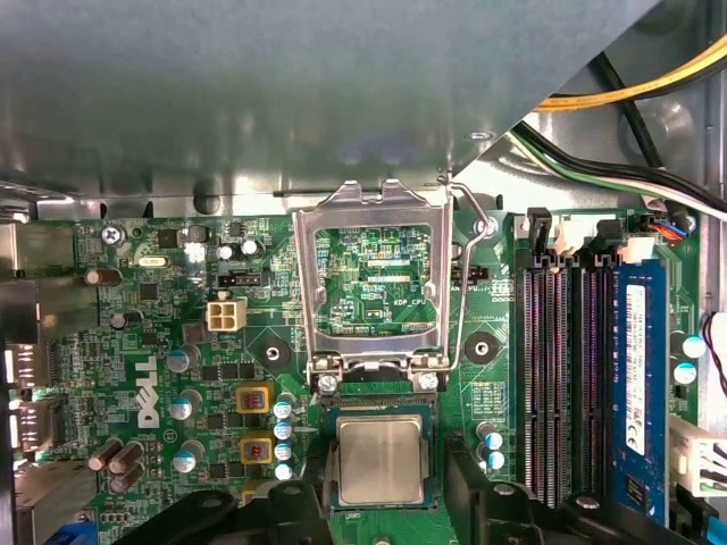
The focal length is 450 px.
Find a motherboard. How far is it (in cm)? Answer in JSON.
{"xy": [198, 368], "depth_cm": 16.4}
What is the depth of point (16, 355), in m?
0.155
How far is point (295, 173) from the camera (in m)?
0.129
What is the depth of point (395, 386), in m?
0.163
